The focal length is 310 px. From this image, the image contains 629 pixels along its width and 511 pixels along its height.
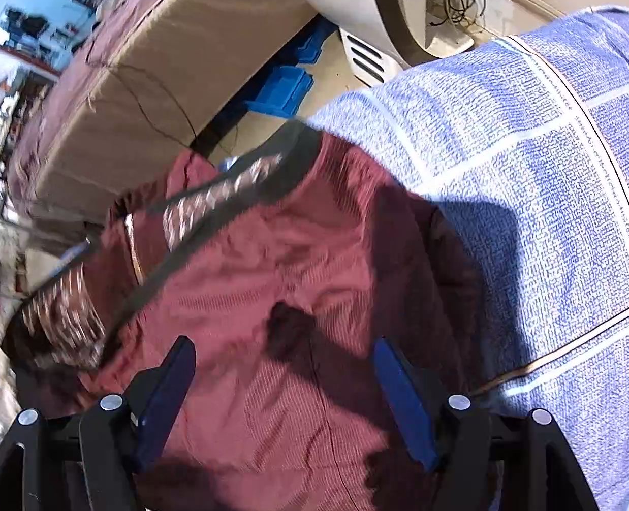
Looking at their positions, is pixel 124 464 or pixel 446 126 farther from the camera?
pixel 446 126

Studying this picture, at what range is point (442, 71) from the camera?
21.9cm

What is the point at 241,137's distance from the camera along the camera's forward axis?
1193mm

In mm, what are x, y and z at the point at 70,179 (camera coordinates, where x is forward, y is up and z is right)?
(817, 269, -825)

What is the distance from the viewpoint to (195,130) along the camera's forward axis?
100.6 centimetres

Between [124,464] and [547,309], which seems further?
[547,309]

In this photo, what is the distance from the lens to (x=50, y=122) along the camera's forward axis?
783 mm

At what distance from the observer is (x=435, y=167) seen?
215 millimetres

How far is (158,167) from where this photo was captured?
1030 mm

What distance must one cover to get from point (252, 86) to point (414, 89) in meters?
1.08

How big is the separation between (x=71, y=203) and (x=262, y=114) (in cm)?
82.4

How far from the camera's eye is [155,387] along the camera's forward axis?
77mm

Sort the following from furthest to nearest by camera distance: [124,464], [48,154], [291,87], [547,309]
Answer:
[291,87]
[48,154]
[547,309]
[124,464]

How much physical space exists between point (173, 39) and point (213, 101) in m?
0.29

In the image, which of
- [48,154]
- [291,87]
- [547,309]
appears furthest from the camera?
[291,87]

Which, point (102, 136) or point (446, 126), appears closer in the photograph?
point (446, 126)

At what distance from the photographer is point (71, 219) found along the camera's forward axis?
940 mm

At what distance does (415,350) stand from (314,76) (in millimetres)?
1205

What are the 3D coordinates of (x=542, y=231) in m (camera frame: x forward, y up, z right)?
(0.172, 0.017, 0.155)

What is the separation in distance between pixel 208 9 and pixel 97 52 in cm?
45.7

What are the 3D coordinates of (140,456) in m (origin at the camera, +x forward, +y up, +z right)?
(0.057, -0.050, -0.042)

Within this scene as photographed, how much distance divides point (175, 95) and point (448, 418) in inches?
42.10

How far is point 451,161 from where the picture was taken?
20.9cm
